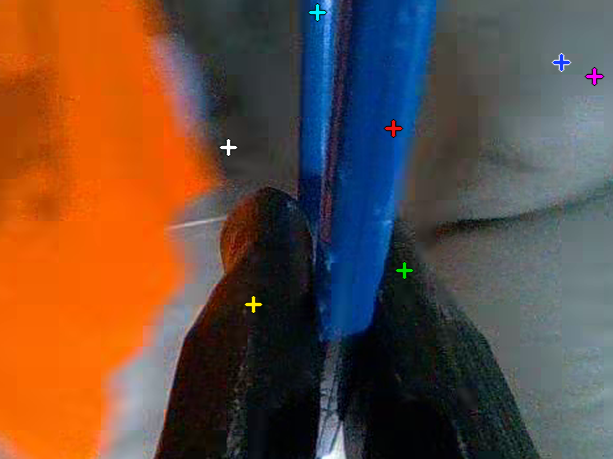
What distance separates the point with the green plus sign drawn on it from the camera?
Approximately 7.1 centimeters.
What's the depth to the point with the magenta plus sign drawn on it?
Approximately 37.1 centimeters.
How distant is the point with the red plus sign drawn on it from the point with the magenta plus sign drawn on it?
Approximately 38.0 centimeters.
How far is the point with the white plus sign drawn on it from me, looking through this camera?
Approximately 94.9 centimeters.
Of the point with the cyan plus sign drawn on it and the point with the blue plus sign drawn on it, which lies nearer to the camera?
The point with the cyan plus sign drawn on it.
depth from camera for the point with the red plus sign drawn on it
Approximately 5.6 centimeters.
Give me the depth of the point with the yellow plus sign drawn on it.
Approximately 6.4 centimeters.
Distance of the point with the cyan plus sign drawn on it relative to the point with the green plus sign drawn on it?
Approximately 4.9 centimeters.
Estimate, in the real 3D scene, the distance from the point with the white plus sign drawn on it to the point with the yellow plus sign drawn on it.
Approximately 90.9 centimeters.
